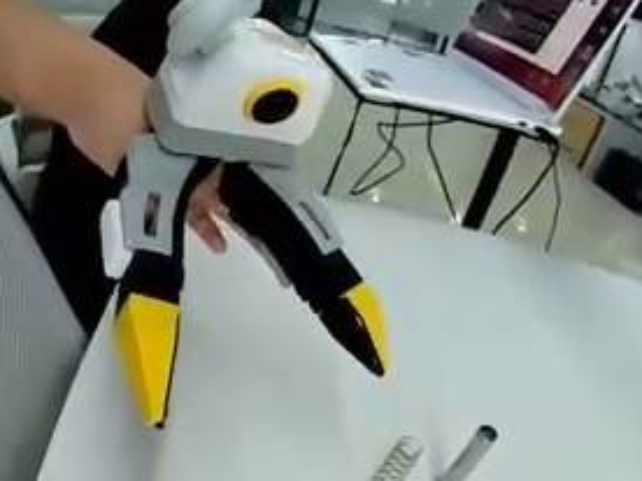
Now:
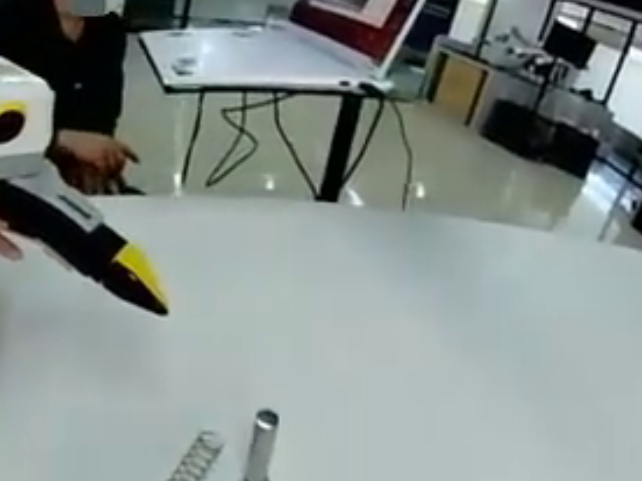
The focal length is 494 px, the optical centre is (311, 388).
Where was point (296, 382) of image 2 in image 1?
[476, 403]
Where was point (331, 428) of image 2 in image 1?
[507, 451]
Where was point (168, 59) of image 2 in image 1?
[356, 68]
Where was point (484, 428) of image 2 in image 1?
[624, 472]
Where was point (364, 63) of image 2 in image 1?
[537, 107]
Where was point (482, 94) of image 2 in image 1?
[598, 139]
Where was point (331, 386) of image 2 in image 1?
[504, 412]
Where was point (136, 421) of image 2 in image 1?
[336, 416]
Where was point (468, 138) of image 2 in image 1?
[581, 182]
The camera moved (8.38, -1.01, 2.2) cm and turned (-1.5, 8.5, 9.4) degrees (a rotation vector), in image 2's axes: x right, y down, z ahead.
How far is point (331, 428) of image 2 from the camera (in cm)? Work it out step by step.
In image 1: (507, 451)
Lens distortion: too large to triangulate
Depth by eye ≈ 34.0 cm
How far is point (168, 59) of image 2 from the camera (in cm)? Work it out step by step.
In image 1: (356, 68)
Lens distortion: too large to triangulate
Depth by eye ≈ 48.9 cm
